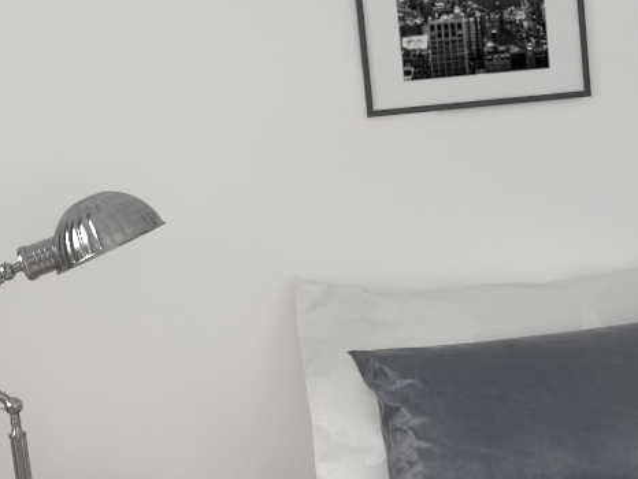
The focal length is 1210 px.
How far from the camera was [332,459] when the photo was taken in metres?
2.48

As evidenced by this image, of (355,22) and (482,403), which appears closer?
(482,403)

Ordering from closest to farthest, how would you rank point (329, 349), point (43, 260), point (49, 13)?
point (43, 260), point (329, 349), point (49, 13)

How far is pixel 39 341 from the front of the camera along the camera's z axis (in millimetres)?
2834

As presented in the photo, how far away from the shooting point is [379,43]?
9.42 ft

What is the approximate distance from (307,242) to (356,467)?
0.64 meters

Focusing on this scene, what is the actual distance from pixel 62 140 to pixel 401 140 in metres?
0.78

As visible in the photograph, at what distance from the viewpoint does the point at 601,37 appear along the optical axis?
2.93 metres

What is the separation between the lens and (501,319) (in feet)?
8.62

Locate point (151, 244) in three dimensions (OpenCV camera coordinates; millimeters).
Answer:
(-387, 13, 2849)

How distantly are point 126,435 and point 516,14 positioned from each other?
1.36 meters

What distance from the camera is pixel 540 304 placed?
2.66 metres

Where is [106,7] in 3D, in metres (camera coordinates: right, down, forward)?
(-0.48, -0.52, 2.82)

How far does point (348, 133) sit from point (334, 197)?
0.15m

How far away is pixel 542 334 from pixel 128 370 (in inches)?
38.5

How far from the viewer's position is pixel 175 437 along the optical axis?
2872mm

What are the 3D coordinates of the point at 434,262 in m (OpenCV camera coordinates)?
(0.28, 0.05, 2.91)

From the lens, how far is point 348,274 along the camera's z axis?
2894mm

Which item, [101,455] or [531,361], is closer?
[531,361]

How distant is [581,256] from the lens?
295cm

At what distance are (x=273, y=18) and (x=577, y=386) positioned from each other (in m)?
1.12

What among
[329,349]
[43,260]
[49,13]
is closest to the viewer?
[43,260]

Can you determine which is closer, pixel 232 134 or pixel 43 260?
pixel 43 260
